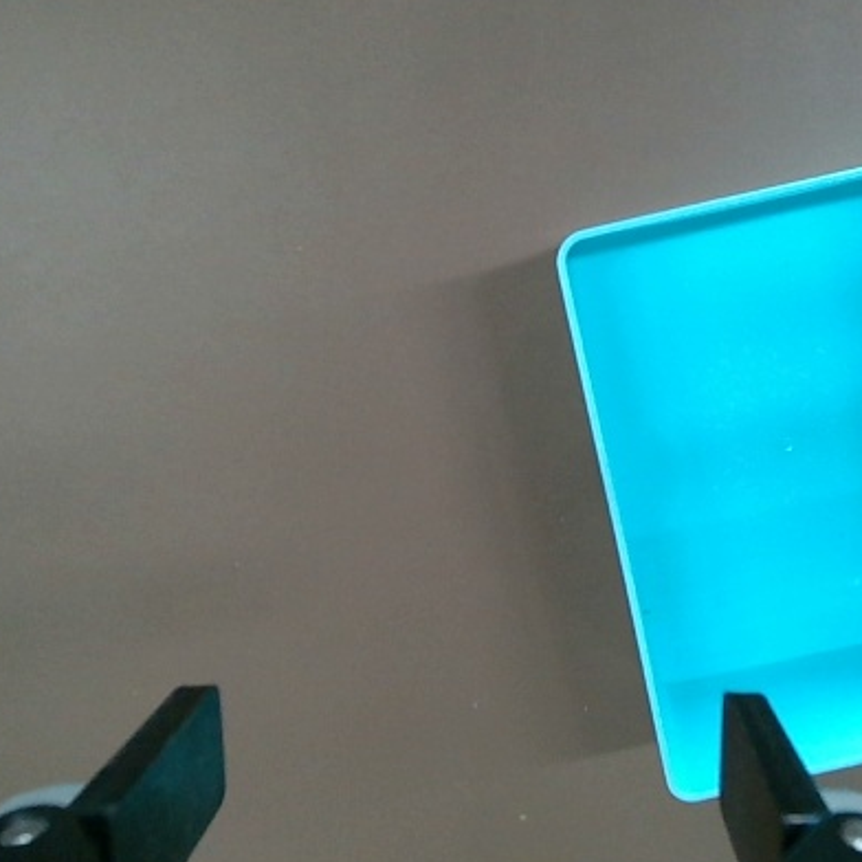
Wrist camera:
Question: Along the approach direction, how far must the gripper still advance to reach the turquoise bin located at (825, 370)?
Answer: 36.2 cm

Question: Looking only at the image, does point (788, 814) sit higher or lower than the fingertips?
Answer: lower

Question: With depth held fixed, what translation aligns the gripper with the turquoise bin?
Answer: 19.2 cm right and 3.7 cm up

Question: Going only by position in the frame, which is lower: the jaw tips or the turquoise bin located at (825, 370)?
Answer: the jaw tips

